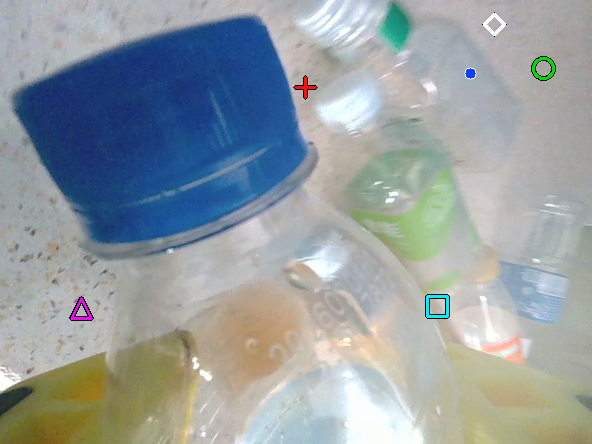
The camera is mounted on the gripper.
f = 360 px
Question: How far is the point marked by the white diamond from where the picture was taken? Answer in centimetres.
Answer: From the viewpoint of this photo, the point marked by the white diamond is 31.3 centimetres away.

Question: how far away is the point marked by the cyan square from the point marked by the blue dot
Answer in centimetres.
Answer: Straight-line distance, the point marked by the blue dot to the point marked by the cyan square: 14.4 centimetres.

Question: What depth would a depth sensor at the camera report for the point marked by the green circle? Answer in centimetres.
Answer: The camera depth at the point marked by the green circle is 38.2 centimetres.

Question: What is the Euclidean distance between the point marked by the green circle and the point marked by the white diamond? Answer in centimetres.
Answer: The actual distance between the point marked by the green circle and the point marked by the white diamond is close to 11.4 centimetres.

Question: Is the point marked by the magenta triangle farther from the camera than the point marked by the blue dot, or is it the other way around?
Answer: Out of the point marked by the magenta triangle and the point marked by the blue dot, the one further from the camera is the point marked by the blue dot.

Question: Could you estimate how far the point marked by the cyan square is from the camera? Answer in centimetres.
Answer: The photo places the point marked by the cyan square at a depth of 23.7 centimetres.

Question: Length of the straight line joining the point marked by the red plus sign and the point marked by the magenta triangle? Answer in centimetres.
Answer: The distance from the point marked by the red plus sign to the point marked by the magenta triangle is 15.9 centimetres.

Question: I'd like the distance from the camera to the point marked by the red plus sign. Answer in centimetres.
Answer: The distance from the camera to the point marked by the red plus sign is 20.6 centimetres.

